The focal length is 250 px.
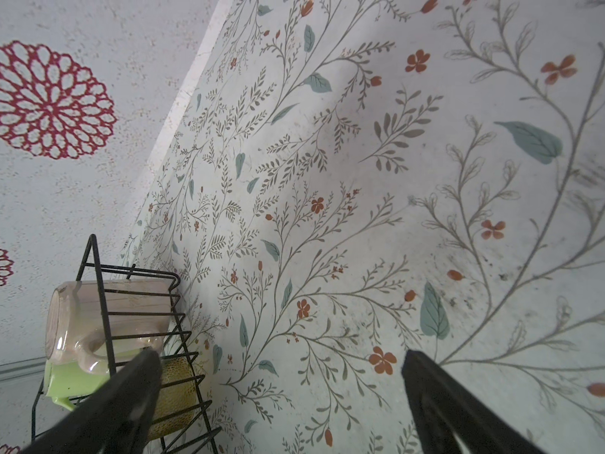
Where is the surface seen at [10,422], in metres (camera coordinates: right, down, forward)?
(-0.759, 0.473, 0.608)

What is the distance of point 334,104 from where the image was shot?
23.9 cm

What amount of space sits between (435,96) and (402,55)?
4.6cm

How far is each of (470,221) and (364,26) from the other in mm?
180

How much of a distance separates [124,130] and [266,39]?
317mm

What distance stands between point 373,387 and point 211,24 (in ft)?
1.70

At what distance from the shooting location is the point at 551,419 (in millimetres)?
143

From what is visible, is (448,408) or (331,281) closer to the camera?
(448,408)

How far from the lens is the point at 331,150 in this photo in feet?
0.77

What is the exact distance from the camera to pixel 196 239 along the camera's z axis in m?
0.36

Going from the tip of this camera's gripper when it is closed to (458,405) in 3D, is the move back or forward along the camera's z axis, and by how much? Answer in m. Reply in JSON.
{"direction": "back", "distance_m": 0.023}

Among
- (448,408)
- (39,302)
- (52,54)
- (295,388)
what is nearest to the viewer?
(448,408)

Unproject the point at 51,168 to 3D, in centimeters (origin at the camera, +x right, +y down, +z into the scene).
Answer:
(-44.8, -9.7, 41.5)

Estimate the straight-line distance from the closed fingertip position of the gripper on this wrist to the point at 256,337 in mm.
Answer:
191

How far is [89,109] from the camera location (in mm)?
393

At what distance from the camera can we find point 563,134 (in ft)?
0.49

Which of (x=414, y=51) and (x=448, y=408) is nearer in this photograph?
(x=448, y=408)

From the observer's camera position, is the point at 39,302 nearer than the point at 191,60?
No

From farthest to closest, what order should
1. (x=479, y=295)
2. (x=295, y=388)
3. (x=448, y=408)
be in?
(x=295, y=388)
(x=479, y=295)
(x=448, y=408)

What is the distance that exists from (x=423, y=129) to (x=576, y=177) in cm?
8.4

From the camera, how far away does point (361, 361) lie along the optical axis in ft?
0.67

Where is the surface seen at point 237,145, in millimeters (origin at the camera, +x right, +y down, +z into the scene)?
(-87, -100, 325)

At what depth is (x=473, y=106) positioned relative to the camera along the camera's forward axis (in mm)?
174

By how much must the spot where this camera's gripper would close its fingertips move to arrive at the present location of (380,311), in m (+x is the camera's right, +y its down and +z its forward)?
(0.065, 0.010, 0.102)

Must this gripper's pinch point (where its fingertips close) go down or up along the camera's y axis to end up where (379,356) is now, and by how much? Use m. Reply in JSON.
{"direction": "down", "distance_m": 0.040}

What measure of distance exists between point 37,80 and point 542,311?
0.60 metres

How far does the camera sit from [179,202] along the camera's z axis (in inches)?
16.05
